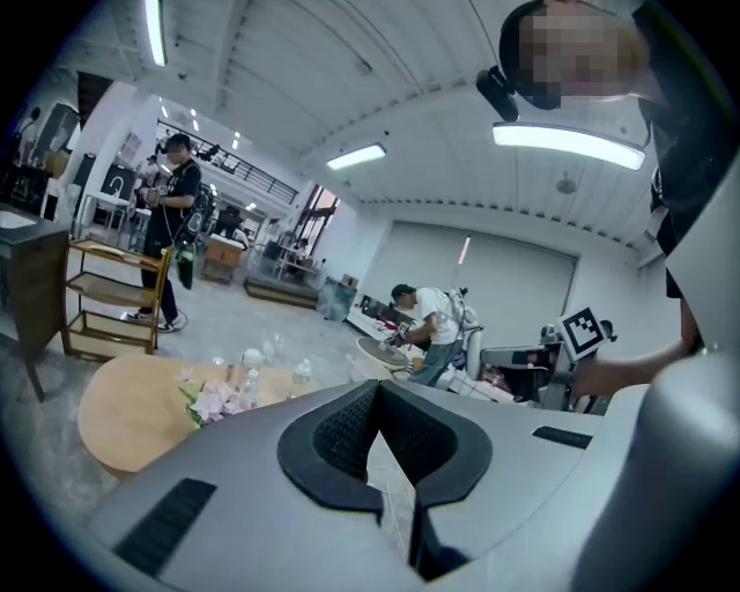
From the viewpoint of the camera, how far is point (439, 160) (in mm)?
1865

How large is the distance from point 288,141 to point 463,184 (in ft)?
10.14

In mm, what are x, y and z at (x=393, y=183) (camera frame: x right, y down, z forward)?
(355, -2016, 2852)

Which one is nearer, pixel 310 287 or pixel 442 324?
pixel 442 324

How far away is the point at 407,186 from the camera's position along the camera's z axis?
9.217ft

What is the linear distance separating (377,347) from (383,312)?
5.586 feet

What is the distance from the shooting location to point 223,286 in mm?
2483

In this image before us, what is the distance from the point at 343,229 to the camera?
4479 millimetres

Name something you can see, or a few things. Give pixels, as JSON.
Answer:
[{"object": "table", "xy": [121, 411]}]

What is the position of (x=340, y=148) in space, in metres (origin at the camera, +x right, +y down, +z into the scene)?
(-0.537, -2.343, 2.306)

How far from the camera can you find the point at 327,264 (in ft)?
14.87

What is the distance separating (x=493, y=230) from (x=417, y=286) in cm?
156.8

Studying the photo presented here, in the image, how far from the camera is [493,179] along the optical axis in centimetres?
173.0

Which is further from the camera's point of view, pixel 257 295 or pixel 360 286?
pixel 360 286

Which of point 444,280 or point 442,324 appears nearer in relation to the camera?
point 442,324

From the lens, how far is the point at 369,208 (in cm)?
405.0

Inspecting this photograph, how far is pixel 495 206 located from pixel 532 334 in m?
1.97

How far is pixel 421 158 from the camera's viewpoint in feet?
6.53
